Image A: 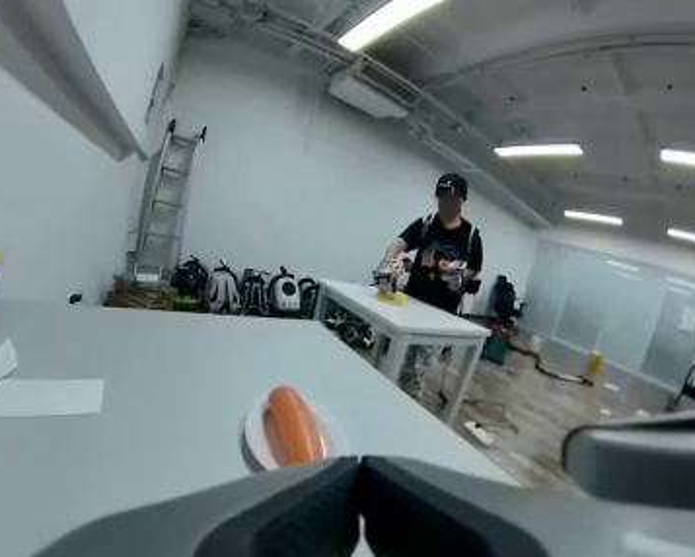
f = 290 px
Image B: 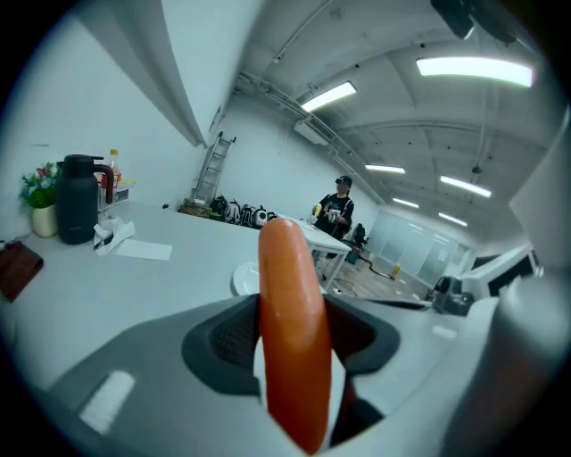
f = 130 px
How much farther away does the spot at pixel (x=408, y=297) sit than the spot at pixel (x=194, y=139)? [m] 0.7
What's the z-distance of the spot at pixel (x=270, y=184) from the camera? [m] 3.3
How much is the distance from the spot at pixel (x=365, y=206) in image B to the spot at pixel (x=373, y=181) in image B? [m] 1.2
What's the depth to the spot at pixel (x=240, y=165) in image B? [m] 2.8
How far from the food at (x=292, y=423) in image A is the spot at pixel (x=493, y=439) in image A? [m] 1.8
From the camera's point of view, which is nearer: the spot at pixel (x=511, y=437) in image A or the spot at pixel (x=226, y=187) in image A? spot at pixel (x=511, y=437) in image A
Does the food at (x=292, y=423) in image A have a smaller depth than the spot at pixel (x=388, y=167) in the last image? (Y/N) Y
